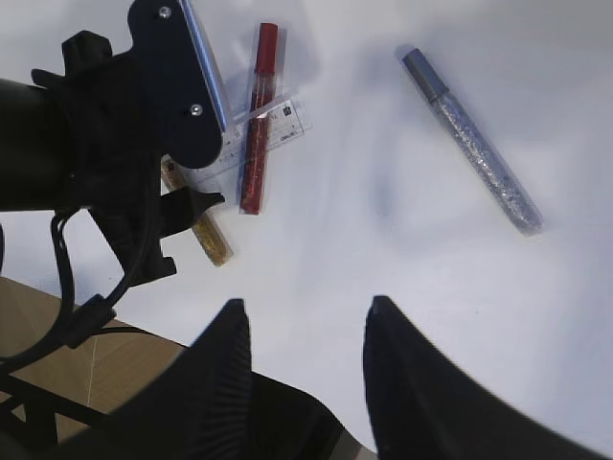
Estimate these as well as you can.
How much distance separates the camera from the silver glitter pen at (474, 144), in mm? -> 278 mm.
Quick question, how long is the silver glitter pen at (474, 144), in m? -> 0.131 m.
